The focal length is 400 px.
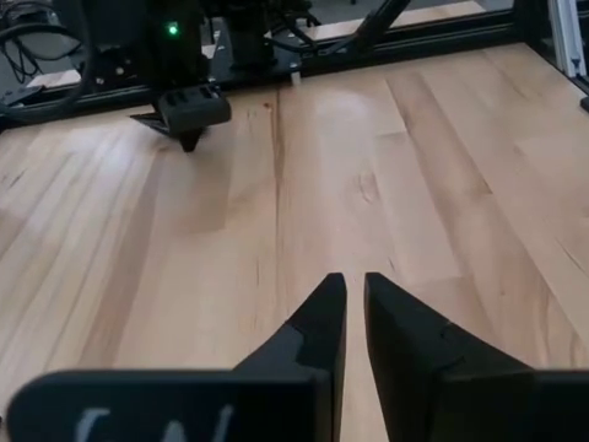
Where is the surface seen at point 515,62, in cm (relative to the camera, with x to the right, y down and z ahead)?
(27.6, -19.8, 47.6)

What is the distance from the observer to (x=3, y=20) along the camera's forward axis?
1.57 m

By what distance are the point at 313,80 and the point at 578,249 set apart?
14.74 inches

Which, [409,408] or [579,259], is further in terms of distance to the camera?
[579,259]

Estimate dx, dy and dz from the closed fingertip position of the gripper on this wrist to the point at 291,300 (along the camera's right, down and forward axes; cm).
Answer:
(-1.9, 3.6, 17.5)

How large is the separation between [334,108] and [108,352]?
338mm

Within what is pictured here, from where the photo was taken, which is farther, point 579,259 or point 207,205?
point 207,205

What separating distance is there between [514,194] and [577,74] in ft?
0.76

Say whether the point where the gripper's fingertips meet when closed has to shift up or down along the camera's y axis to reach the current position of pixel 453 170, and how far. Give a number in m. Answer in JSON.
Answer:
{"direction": "up", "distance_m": 0.066}

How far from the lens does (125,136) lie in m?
0.50

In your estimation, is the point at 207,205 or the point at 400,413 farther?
the point at 207,205

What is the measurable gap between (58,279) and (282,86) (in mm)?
345

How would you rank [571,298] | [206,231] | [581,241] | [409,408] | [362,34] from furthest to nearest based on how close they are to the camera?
[362,34] → [206,231] → [581,241] → [571,298] → [409,408]

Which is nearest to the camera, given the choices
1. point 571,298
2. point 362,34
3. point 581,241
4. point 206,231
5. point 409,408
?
point 409,408

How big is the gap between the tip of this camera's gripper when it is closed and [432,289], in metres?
0.18

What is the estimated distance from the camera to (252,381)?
0.04 metres

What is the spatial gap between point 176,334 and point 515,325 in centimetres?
22.4

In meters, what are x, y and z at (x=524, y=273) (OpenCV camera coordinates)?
(0.158, 0.036, 0.262)

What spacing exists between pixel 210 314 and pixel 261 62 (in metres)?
0.37

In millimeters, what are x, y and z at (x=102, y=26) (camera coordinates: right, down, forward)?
(-132, -135, 283)

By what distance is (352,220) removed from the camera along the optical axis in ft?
1.08

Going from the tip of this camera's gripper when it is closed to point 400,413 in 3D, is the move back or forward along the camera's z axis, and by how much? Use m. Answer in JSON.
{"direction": "back", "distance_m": 0.036}

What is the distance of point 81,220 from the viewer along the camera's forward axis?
0.40 metres

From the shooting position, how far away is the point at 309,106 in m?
0.48

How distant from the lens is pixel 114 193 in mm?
418

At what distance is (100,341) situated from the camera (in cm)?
28.9

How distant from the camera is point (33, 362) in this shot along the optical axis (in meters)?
0.29
